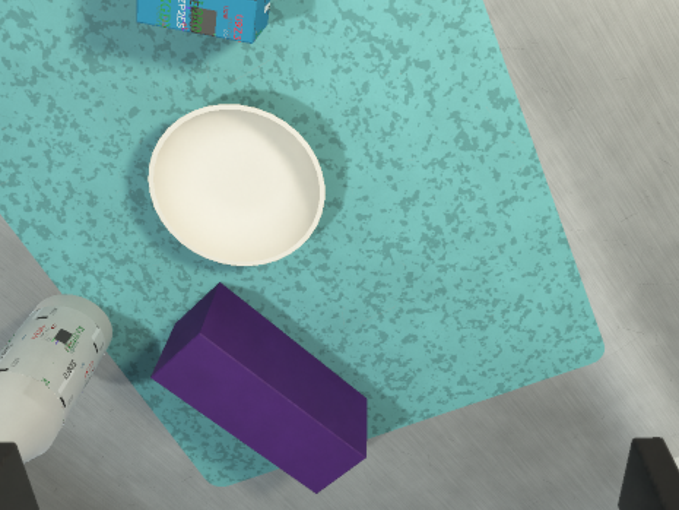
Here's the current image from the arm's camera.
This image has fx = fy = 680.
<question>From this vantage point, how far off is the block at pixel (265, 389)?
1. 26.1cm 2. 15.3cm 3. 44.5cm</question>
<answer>3. 44.5cm</answer>
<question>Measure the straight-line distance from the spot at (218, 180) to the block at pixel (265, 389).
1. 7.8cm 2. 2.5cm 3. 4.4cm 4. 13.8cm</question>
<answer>4. 13.8cm</answer>
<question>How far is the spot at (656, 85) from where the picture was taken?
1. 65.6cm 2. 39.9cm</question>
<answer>2. 39.9cm</answer>
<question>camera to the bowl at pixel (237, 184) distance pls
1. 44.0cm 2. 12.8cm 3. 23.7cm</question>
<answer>1. 44.0cm</answer>
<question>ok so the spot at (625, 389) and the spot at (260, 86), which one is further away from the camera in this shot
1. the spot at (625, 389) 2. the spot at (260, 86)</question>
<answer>1. the spot at (625, 389)</answer>
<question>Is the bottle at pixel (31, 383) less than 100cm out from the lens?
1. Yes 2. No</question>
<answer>1. Yes</answer>
